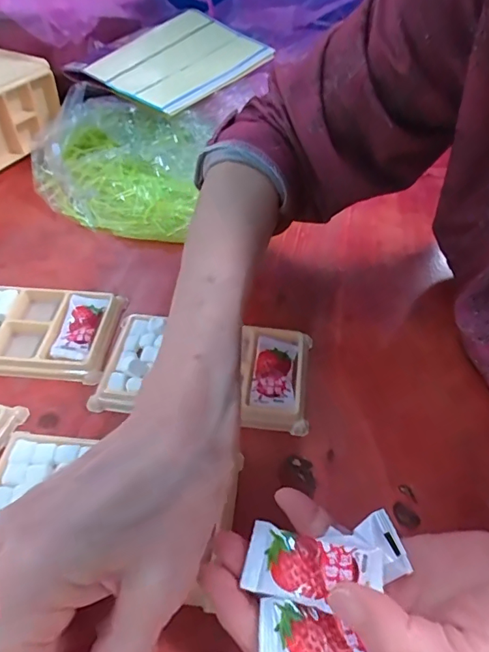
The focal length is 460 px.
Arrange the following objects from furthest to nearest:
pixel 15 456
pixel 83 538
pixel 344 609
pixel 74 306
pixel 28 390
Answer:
pixel 74 306
pixel 28 390
pixel 15 456
pixel 344 609
pixel 83 538

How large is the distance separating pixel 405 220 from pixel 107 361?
30.5 centimetres

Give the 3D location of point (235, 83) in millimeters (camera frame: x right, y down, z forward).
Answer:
(-10, -263, 495)

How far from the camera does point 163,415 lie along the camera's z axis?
0.603ft

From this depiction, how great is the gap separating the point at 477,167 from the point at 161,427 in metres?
0.233

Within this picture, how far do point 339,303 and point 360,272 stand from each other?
0.151ft

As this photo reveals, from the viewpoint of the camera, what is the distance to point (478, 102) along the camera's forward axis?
0.230 m

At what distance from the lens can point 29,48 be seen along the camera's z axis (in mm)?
505

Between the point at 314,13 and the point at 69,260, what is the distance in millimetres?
421

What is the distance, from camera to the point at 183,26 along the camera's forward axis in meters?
0.542

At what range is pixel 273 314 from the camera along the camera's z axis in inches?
13.86

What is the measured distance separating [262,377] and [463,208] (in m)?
0.167

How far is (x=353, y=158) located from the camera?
290 mm

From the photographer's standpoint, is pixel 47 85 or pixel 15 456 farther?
pixel 47 85

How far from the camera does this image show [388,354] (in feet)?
1.090

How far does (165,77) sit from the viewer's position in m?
0.478

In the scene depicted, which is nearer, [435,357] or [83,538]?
[83,538]

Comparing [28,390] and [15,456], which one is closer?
[15,456]

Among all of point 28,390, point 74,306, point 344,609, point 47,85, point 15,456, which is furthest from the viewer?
point 47,85

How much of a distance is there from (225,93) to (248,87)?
0.038 m

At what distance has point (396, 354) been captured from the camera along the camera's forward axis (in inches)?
13.08

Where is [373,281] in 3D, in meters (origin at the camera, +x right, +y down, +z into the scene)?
(0.109, -0.037, 0.389)

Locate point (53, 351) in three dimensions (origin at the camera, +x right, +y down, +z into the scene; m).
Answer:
(-0.128, 0.017, 0.317)
